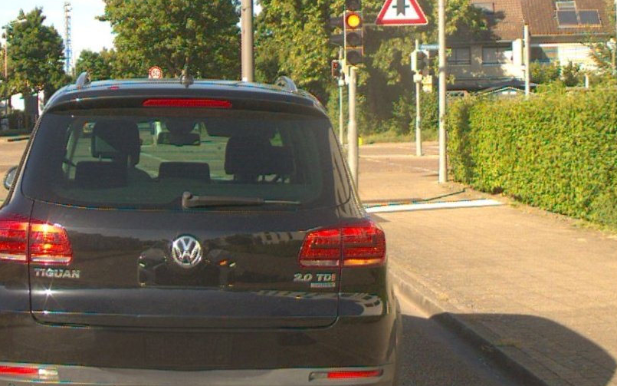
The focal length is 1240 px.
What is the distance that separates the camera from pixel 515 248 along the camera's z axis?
13311 mm

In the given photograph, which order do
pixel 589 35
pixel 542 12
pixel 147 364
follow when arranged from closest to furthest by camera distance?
pixel 147 364 → pixel 589 35 → pixel 542 12

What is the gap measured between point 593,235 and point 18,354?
1053 centimetres

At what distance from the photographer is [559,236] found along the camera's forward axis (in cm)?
1432

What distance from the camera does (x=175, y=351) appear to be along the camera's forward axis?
4600 millimetres

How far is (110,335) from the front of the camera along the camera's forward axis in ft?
15.1

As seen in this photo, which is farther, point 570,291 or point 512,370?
point 570,291

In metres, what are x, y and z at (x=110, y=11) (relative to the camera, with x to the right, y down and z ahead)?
(-10.81, -9.47, 66.87)

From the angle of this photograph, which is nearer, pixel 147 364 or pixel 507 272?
pixel 147 364

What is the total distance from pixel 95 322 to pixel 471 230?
36.0ft

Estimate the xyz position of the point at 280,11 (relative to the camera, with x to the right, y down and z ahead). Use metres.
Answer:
(-1.18, -7.23, 51.55)

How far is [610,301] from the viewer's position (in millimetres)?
9508

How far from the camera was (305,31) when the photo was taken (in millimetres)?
49877

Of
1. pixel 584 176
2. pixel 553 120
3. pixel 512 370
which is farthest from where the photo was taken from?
pixel 553 120

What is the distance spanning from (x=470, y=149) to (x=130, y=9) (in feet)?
153

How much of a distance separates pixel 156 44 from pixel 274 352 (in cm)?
6534

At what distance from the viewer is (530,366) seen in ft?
24.6

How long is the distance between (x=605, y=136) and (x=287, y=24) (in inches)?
1819

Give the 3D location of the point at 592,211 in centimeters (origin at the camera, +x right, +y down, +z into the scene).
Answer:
(363, 21, 1632)

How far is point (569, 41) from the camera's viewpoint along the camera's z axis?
241ft

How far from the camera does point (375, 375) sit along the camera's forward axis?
16.0 ft

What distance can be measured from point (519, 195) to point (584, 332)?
12.2 m

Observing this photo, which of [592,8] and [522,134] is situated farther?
[592,8]
